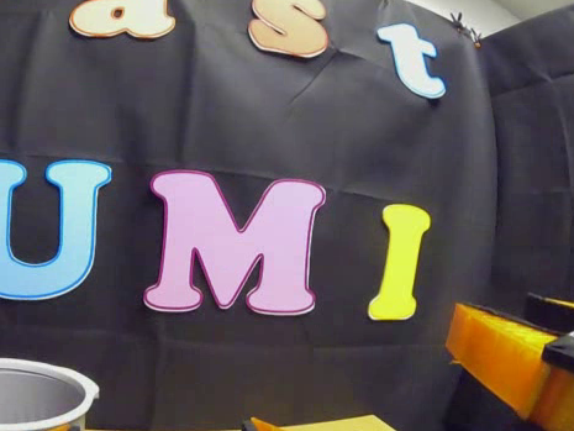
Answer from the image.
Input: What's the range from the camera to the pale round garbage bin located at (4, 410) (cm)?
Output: 35.2 centimetres
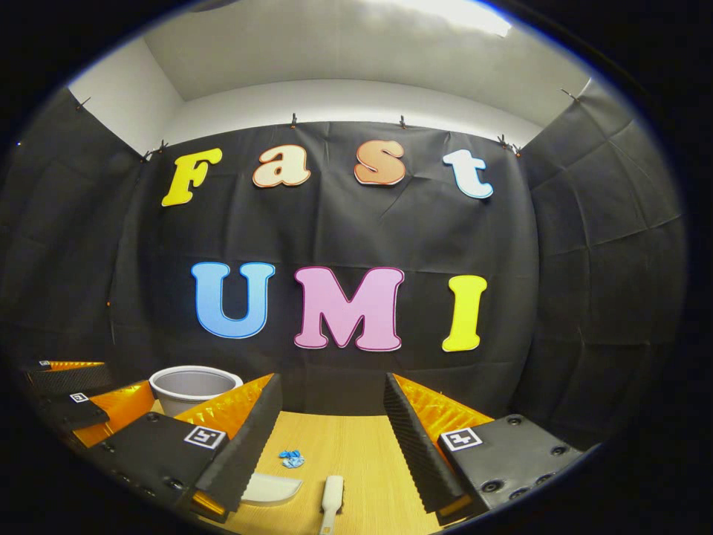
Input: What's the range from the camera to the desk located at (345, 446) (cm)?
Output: 49.5 centimetres
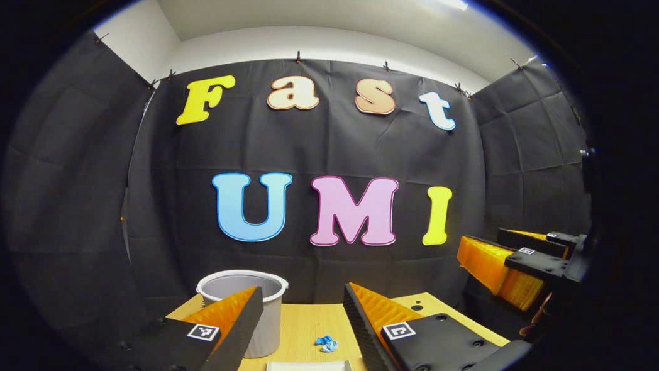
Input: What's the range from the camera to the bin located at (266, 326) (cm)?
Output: 32.0 centimetres
